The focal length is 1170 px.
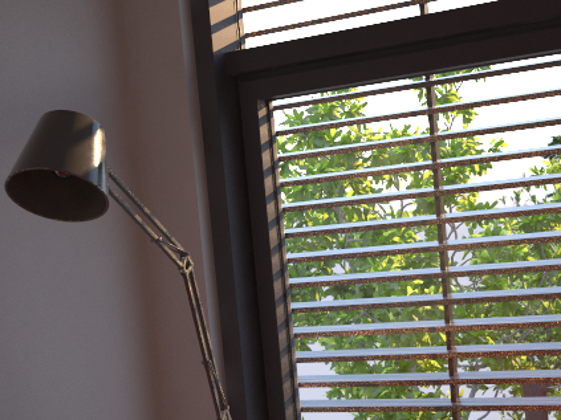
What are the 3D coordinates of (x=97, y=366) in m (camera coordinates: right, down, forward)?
(-0.48, 0.41, 3.08)

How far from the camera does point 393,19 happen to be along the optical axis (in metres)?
3.07

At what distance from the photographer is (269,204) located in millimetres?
3252

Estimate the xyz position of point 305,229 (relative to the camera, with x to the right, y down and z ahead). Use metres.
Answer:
(0.07, 0.06, 3.22)

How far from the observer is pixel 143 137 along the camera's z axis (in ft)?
10.8

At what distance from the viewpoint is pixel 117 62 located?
3.28 meters

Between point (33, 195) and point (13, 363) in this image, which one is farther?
point (13, 363)

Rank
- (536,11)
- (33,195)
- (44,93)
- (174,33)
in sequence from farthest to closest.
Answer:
1. (174,33)
2. (44,93)
3. (536,11)
4. (33,195)

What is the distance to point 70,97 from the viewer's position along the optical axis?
10.2ft

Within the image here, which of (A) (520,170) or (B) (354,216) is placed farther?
(B) (354,216)

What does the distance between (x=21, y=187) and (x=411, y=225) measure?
3.65 feet

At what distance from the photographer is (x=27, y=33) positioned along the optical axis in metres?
3.00

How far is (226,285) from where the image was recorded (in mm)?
3217

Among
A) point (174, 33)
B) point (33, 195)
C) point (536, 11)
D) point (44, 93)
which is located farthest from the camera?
point (174, 33)

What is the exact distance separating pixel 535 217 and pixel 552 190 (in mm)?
80

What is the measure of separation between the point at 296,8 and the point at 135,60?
1.52 ft

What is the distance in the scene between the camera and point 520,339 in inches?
114

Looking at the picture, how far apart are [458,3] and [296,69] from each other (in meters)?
0.48

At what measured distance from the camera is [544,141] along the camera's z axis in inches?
112

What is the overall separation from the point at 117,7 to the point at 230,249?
73cm

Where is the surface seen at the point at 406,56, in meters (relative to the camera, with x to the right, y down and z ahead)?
(0.32, -0.38, 3.00)

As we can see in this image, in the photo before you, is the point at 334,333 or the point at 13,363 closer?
the point at 13,363

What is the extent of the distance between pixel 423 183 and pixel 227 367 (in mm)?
745
